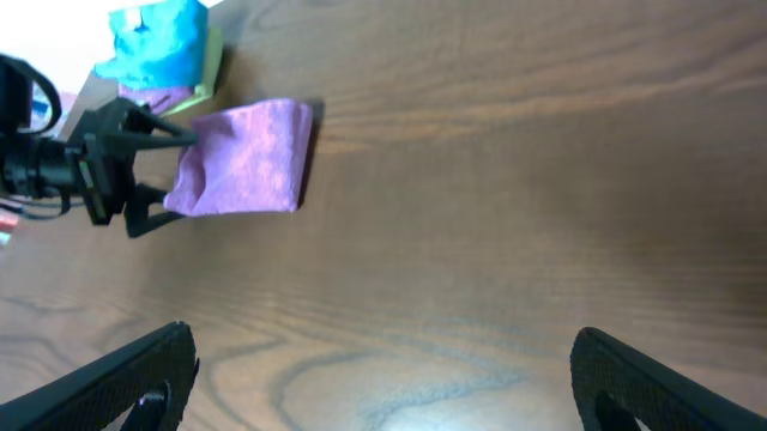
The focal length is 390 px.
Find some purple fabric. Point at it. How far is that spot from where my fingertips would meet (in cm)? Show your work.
Where the fingertips would meet: pixel (379, 356), depth ≈ 9.5 cm
Purple fabric: pixel (241, 169), depth ≈ 39.3 cm
Forward = object depth - fingertip depth = 39.3 - 9.5 = 29.8 cm
Right of the fingertips ≈ -14.0 cm
Down from the fingertips ≈ -8.0 cm
Total distance = √(forward² + right² + down²) = √(29.8² + (-14.0)² + (-8.0)²) = 33.9 cm
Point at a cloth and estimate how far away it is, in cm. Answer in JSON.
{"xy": [161, 29], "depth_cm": 53.1}
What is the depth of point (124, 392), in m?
0.07
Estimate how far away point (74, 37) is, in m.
0.94
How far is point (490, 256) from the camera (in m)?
0.27
